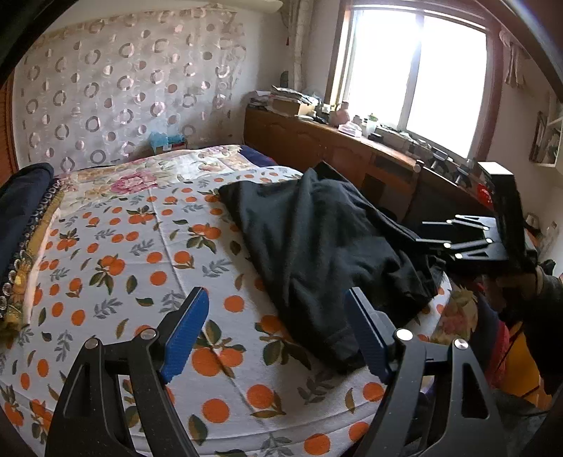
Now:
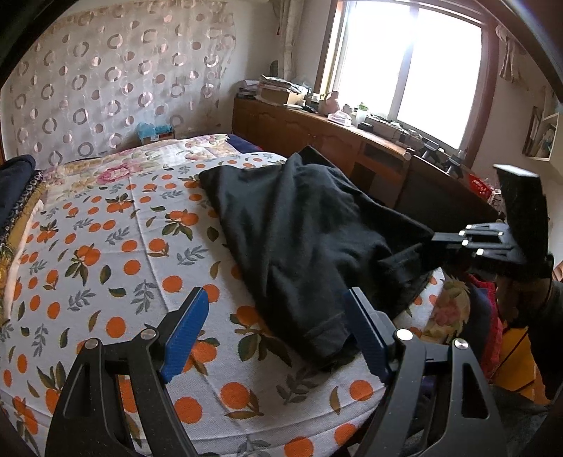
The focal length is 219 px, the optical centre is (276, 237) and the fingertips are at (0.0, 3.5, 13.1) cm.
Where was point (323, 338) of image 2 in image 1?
[340, 344]
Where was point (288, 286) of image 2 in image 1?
[308, 297]
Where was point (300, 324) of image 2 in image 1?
[320, 332]
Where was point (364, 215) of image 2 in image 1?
[375, 230]
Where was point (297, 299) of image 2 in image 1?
[317, 309]
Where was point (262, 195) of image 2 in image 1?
[281, 210]
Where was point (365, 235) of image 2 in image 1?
[377, 248]
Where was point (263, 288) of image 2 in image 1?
[285, 299]
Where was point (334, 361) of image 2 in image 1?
[349, 365]
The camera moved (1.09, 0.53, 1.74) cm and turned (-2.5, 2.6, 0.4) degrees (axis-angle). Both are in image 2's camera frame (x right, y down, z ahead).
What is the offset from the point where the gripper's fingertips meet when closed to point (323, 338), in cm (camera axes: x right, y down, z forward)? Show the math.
In image 1: (340, 344)
Lens distortion: too large to triangulate
Depth by eye ≈ 14.6 cm
Right of the camera ≈ 3.4 cm
Down from the camera ≈ 7.4 cm
Offset = (right, down, depth) - fingertips = (3.4, 7.4, 14.6) - (0.0, 3.5, 13.1) = (3.4, 3.9, 1.5) cm
Between the fingers? no
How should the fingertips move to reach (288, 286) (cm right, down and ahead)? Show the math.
In image 1: (308, 297)
Lens distortion: too large to triangulate
Depth by eye ≈ 17.8 cm
Right of the camera = (x - centre x) · depth / focal length = (288 - 276) · 17.8 / 219 = 1.0 cm
Down from the camera = (y - centre y) · depth / focal length = (286 - 237) · 17.8 / 219 = 4.0 cm
Offset = (right, down, depth) - fingertips = (1.0, 4.0, 17.8) - (0.0, 3.5, 13.1) = (1.0, 0.5, 4.7) cm
Between the fingers? no
